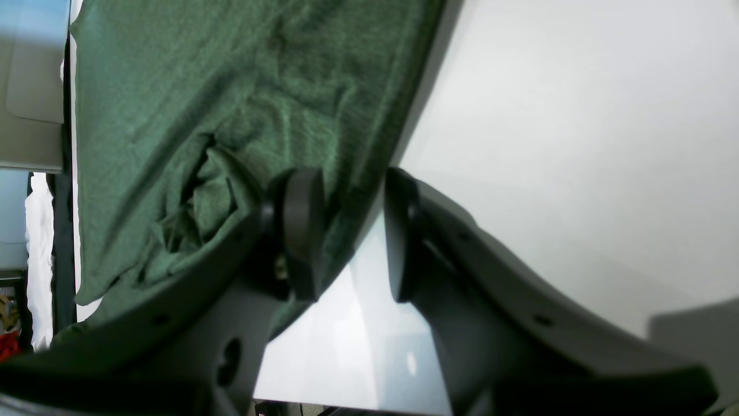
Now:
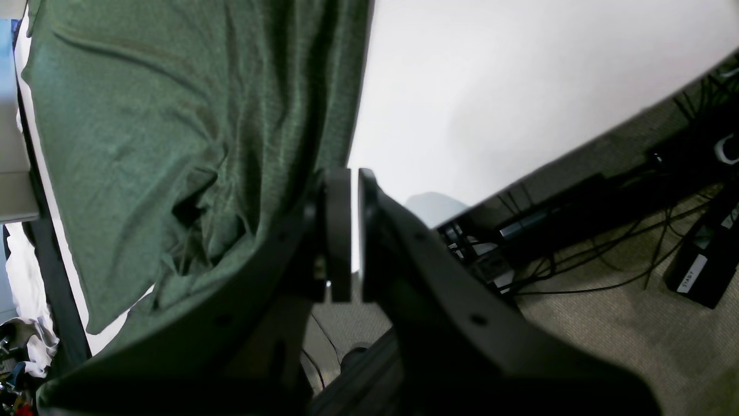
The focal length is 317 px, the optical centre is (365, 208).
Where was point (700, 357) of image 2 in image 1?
out of view
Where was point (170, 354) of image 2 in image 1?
on the gripper
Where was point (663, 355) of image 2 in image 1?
out of view
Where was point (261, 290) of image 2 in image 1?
on the gripper
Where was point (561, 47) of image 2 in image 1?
[700, 228]
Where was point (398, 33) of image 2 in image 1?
[437, 116]
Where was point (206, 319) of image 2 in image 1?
on the gripper
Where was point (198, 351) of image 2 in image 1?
on the gripper
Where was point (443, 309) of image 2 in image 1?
on the gripper
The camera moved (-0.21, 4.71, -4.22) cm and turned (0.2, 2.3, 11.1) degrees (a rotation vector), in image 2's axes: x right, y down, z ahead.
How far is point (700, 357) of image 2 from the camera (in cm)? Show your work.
Match in image 1: out of view, so can't triangulate
Estimated depth ≈ 61.0 cm
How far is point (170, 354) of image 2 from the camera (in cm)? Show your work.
Match in image 1: it moves with the camera, so can't triangulate
Estimated depth ≈ 4.9 cm
